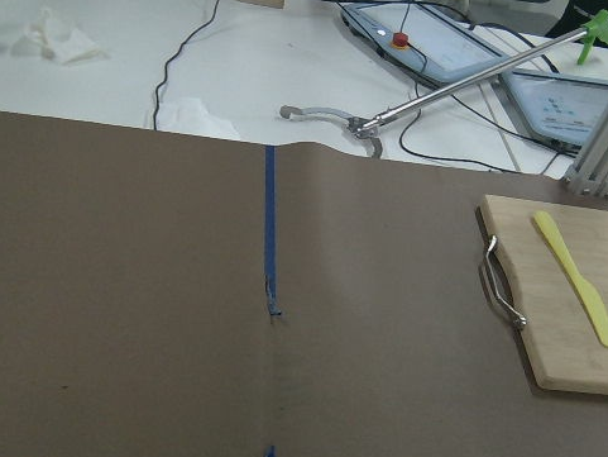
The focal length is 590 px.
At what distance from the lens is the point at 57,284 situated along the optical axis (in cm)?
48.7

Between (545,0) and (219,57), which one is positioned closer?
(219,57)

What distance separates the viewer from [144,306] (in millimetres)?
485

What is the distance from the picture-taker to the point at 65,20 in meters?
0.958

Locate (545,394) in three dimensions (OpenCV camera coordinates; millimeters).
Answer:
(204, 140, 482)

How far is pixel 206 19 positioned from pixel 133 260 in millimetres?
703

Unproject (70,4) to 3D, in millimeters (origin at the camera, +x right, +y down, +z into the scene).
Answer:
(-399, -382, 1043)

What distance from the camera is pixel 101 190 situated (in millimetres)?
575

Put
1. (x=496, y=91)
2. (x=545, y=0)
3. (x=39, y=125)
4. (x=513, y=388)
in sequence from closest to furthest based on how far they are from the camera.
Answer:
1. (x=513, y=388)
2. (x=39, y=125)
3. (x=496, y=91)
4. (x=545, y=0)

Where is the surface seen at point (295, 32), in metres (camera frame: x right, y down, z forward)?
(-0.016, -0.367, 1.118)

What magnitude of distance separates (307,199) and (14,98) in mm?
472

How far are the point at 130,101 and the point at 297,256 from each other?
0.446 metres

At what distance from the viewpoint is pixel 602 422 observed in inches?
18.47

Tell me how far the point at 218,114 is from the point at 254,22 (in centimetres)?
32.4

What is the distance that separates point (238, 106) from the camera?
0.906m

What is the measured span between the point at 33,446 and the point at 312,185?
35.7 cm

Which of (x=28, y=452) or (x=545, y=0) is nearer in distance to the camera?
(x=28, y=452)

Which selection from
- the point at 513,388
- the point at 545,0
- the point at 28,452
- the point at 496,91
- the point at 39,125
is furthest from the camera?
the point at 545,0

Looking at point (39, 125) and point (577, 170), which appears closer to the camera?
point (39, 125)

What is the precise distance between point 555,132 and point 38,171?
0.780 meters

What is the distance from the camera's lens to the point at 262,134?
2.828 ft

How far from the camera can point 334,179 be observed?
643mm

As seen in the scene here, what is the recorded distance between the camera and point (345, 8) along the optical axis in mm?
1167
